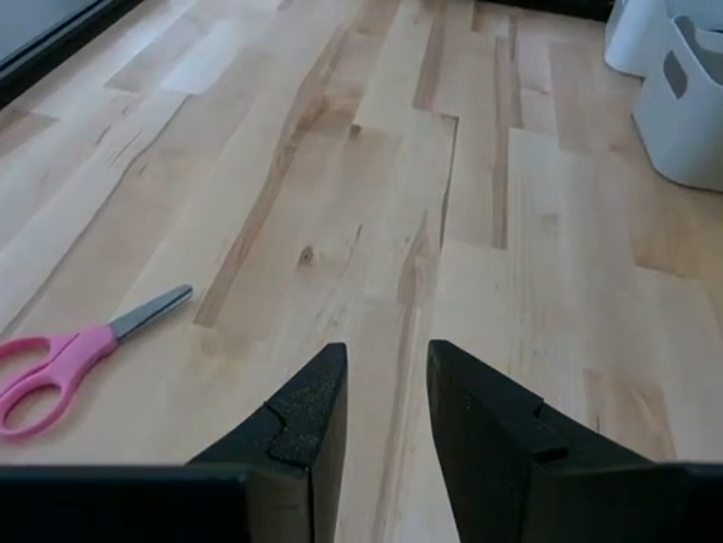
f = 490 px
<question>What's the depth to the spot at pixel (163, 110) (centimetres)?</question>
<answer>About 40 centimetres.</answer>
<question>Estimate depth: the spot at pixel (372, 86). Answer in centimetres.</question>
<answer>About 46 centimetres.</answer>
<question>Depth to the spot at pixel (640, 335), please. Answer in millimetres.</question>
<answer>About 297 millimetres.</answer>
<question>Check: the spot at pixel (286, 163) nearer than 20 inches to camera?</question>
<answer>Yes.</answer>
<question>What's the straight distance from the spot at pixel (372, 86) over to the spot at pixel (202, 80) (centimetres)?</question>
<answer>About 16 centimetres.</answer>
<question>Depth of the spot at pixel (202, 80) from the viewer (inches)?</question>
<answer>About 17 inches.</answer>
